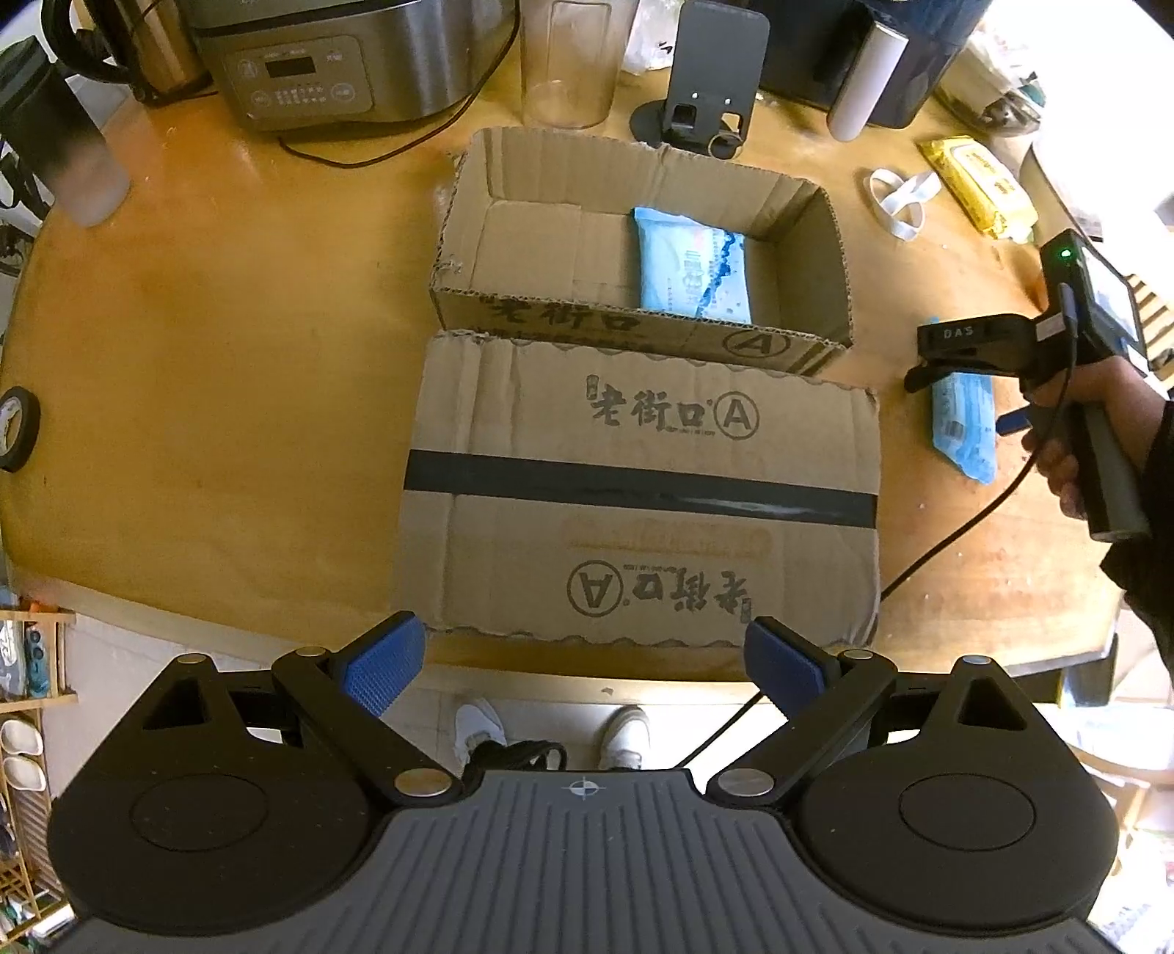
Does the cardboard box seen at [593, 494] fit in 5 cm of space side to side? No.
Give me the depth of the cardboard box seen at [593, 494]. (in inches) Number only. 8.9
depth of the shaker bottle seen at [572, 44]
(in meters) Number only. 0.268
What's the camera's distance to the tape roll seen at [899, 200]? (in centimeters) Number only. 37.2
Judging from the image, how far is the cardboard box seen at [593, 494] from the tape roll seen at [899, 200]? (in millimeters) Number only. 407
